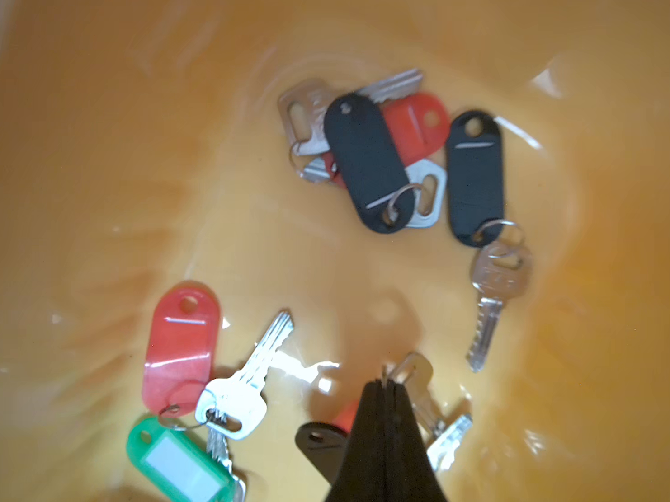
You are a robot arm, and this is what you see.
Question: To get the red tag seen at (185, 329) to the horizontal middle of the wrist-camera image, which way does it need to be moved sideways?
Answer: right

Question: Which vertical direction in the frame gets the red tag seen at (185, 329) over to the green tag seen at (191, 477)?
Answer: down

